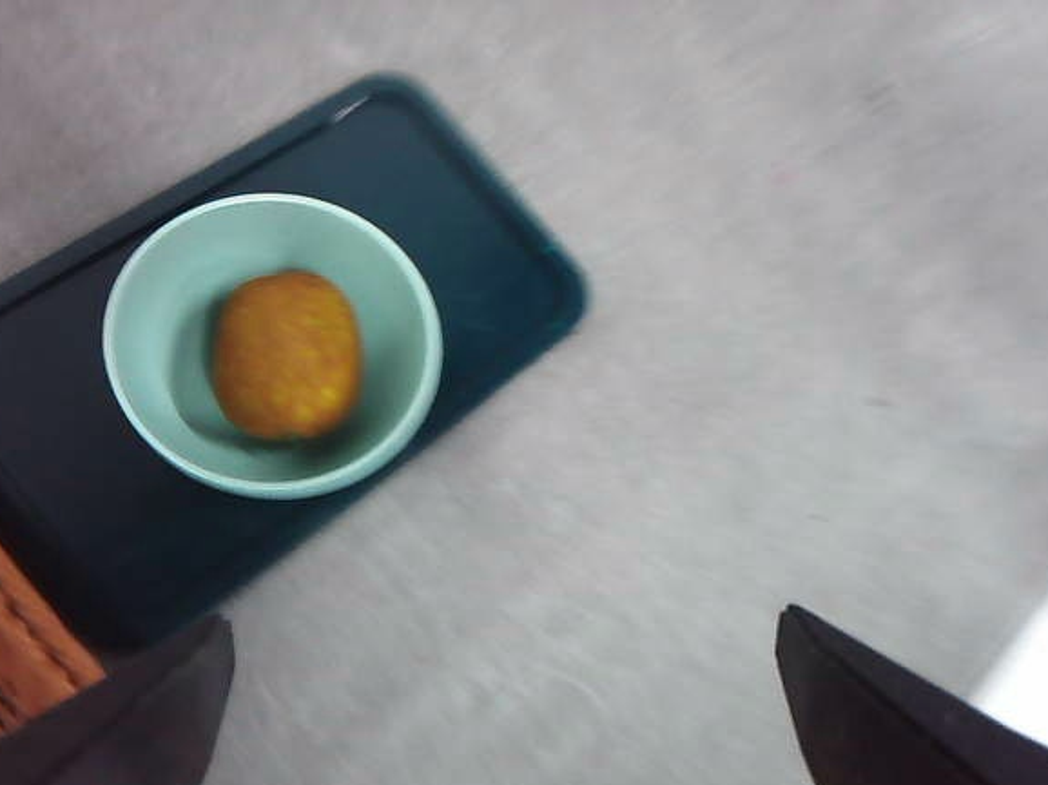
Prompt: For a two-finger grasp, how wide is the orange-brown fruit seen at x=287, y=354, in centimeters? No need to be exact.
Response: 6 cm

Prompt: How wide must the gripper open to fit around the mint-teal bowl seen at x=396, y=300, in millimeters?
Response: 124 mm

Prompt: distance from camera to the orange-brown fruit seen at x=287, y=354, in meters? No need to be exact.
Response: 0.32 m

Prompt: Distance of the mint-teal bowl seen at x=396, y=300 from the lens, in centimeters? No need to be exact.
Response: 34 cm

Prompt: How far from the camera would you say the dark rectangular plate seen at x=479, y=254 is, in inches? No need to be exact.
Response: 16 in

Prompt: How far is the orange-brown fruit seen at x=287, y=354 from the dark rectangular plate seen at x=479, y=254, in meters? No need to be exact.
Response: 0.12 m

